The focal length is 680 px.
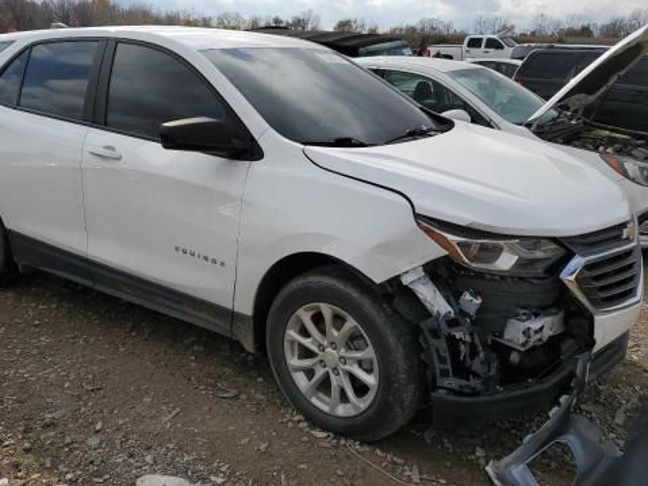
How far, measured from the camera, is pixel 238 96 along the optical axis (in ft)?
11.1

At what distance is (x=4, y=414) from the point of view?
3.29 meters

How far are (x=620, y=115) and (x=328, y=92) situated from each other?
964cm

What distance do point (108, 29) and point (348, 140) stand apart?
1777 mm

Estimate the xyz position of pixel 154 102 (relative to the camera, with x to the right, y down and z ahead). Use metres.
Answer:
(-0.92, -0.76, 3.64)

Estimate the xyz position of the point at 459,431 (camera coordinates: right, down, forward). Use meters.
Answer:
(0.58, 0.81, 2.96)

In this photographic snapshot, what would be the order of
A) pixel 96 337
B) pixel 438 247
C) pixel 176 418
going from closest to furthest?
pixel 438 247 < pixel 176 418 < pixel 96 337

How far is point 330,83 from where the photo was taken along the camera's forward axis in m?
3.87

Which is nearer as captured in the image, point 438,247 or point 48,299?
point 438,247

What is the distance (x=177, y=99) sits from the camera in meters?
3.58

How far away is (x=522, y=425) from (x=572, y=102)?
3914mm

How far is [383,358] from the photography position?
2885 millimetres

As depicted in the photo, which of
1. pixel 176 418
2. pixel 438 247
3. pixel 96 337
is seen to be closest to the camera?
pixel 438 247

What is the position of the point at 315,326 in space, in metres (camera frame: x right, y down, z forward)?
(-0.04, 0.39, 3.15)

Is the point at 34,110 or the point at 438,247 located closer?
the point at 438,247

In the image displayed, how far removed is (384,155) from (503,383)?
114 cm

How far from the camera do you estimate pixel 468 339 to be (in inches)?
111

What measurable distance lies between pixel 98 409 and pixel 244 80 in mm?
1831

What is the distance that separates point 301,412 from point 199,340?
42.5 inches

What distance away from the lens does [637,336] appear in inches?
178

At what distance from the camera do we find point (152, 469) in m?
2.94

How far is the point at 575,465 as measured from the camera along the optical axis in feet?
10.1

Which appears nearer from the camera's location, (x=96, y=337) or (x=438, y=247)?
(x=438, y=247)
